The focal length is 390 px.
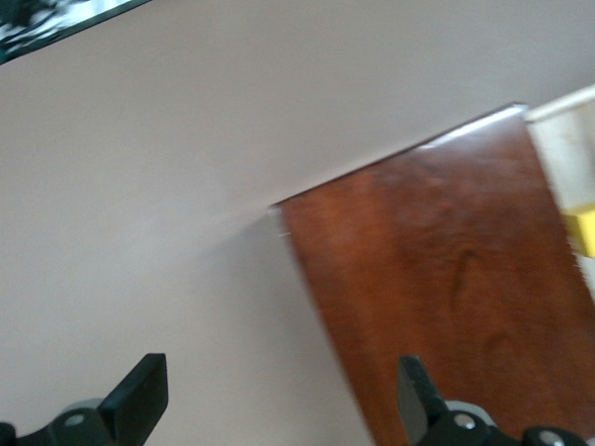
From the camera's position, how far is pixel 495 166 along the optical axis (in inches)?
14.60

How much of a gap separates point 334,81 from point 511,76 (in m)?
0.264

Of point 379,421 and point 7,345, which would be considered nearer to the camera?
point 379,421

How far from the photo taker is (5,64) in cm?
59.8

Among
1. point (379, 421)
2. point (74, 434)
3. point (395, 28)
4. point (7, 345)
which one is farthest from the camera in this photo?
point (7, 345)

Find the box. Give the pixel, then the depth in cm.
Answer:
(456, 285), 37.8 cm

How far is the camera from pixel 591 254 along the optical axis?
0.415 meters

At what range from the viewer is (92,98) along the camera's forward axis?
1.950 ft

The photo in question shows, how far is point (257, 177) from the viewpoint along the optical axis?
59.3 cm

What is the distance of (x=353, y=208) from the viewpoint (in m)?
0.379

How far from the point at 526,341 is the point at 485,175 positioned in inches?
6.68

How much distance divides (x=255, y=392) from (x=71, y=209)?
15.77 inches

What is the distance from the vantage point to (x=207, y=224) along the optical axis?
23.57 inches

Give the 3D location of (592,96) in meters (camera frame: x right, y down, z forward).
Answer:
(0.396, -0.170, 0.515)

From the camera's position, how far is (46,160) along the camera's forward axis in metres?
0.601

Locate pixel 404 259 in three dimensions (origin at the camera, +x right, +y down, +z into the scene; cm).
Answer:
(10.4, 3.5, 37.9)

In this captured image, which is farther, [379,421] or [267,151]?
[267,151]

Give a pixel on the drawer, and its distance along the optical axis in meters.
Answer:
(587,132), 0.556 meters

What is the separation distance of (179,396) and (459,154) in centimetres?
53.9
